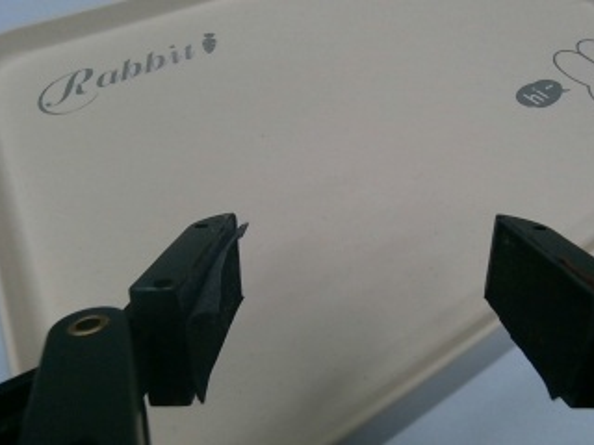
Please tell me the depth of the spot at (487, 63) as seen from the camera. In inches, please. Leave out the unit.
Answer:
9.0
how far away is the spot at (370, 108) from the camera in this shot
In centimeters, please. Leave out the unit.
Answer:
21.1
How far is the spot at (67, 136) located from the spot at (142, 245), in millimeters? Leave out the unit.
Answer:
80
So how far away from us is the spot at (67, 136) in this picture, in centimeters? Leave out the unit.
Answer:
20.6
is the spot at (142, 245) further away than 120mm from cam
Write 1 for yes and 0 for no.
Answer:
1
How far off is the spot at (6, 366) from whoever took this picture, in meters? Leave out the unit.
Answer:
0.147
